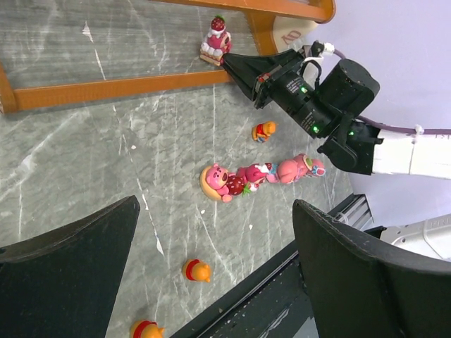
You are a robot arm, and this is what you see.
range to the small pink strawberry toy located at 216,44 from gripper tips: 376 millimetres
